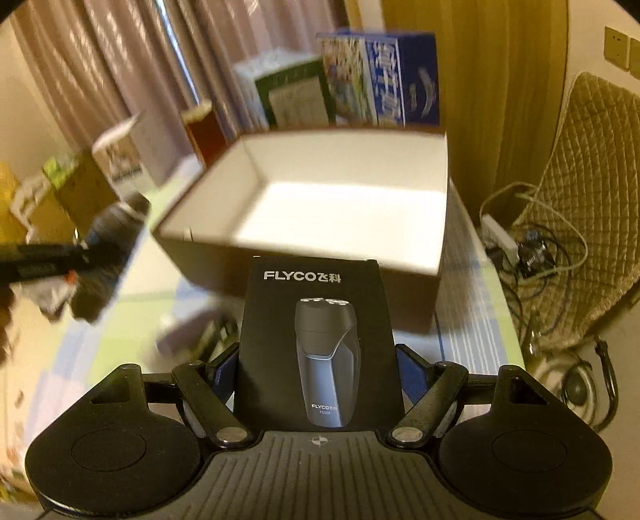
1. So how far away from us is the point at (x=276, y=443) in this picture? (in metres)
0.055 m.
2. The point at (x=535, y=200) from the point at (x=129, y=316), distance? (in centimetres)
101.4 cm.
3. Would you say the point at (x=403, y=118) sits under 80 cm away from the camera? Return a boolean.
True
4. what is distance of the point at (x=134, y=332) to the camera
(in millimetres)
395 mm.
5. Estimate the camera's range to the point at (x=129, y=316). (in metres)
0.419 m.
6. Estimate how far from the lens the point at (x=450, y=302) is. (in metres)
0.321 m.
